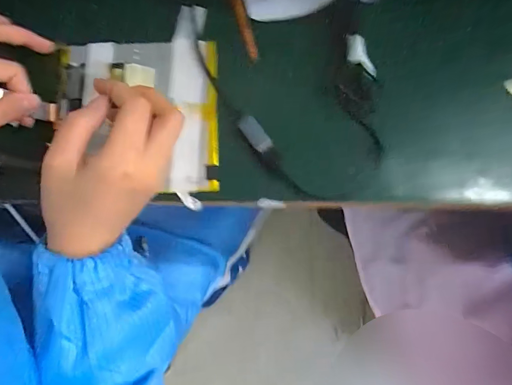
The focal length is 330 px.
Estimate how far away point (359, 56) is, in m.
0.27
